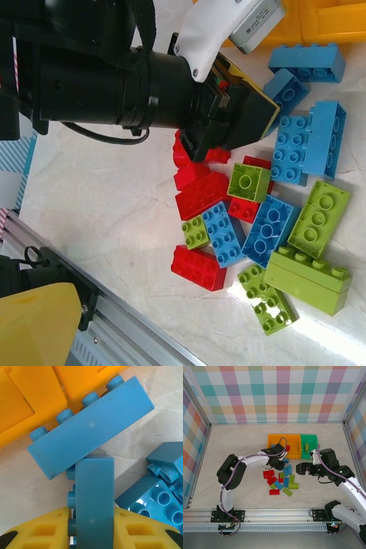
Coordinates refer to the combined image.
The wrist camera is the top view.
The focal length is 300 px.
To get the tool pointing straight at the pale housing seen at (252, 20), which way do I go and by how much, in centimetres? Roughly is fine. Spell it out.

Two centimetres right, eight centimetres up

Is the legos seen at (291, 149) at a distance of less than 49 centimetres from the tips of the gripper fingers?

Yes

Report the distance the pale housing seen at (252, 20) lies ahead of the fingertips along the gripper's heading. Answer in centimetres. Roughly is fine. Spell it out.

Sixteen centimetres

